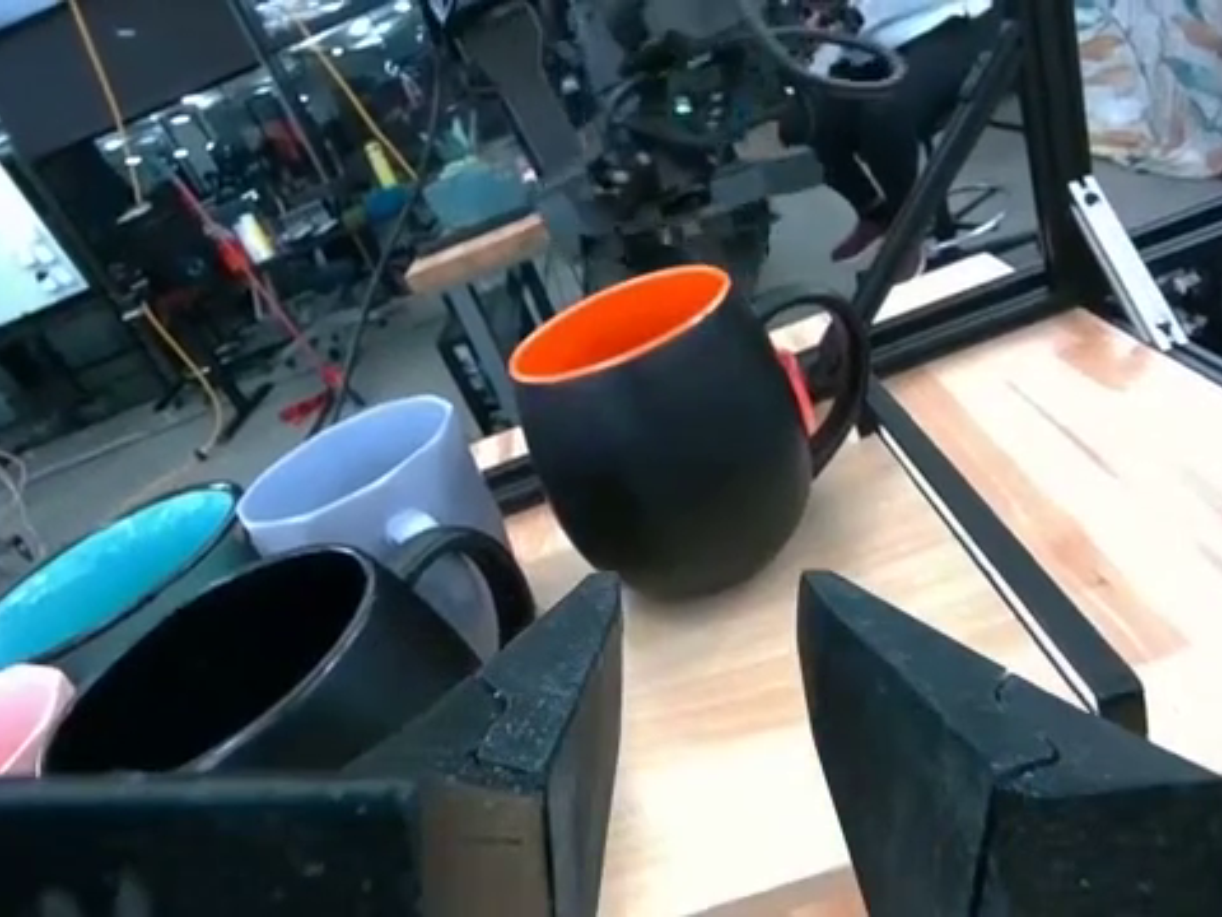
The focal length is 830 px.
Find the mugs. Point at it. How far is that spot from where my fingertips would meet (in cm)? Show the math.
Where the fingertips would meet: pixel (710, 609), depth ≈ 11.0 cm
Mugs: pixel (678, 436), depth ≈ 29.2 cm
Forward = object depth − fingertip depth = 29.2 − 11.0 = 18.2 cm
Right of the fingertips ≈ 0.5 cm
Down from the fingertips ≈ -2.9 cm
Distance = √(forward² + right² + down²) = √(18.2² + 0.5² + (-2.9)²) = 18.4 cm
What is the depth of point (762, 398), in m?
0.307
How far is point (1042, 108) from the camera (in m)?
0.641
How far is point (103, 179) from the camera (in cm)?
438.1
